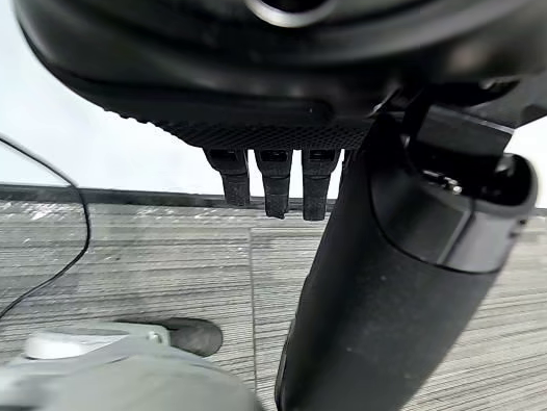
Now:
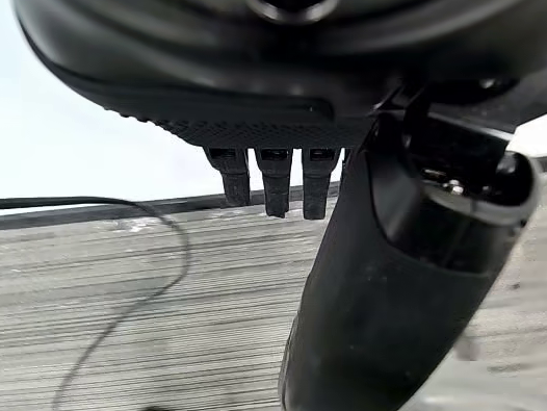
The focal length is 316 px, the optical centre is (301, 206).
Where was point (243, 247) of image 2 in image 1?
[191, 245]
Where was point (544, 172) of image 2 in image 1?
hidden
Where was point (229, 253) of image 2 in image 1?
[175, 250]
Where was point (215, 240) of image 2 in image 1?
[160, 237]
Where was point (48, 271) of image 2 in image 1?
out of view
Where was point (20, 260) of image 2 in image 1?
out of view
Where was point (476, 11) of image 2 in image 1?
on the gripper
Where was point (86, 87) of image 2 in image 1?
on the gripper
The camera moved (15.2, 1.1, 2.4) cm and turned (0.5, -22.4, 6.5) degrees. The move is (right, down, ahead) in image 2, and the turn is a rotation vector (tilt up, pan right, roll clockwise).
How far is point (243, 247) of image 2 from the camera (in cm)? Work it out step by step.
Same point in image 1: (191, 245)
Lens distortion: small
Corrected for the turn = (191, 245) rotated by (-0.5, 22.4, -6.5) degrees = (323, 250)
Disparity in x = 323 - 243 = 80 px
Pixels from centre = 323 - 301 = 22 px
Depth = (focal length * move right - pixels from centre * move ahead) / disparity = (316 * 15.2 - 22 * 2.4) / 80 = (4803.2 - 52.8) / 80 = 4750.4 / 80 = 59.4 cm
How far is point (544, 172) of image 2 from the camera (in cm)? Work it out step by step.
Same point in image 1: hidden, so can't triangulate
Estimated depth ~ 60.5 cm
